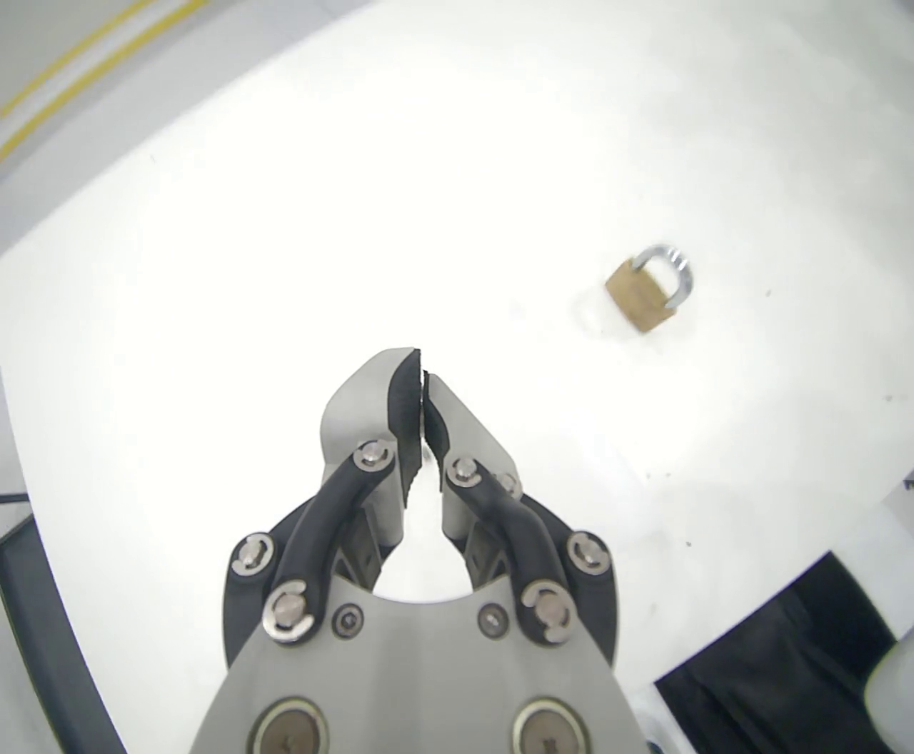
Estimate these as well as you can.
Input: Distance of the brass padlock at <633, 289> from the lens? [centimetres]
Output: approx. 21.4 cm
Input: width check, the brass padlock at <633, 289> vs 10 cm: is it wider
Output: no
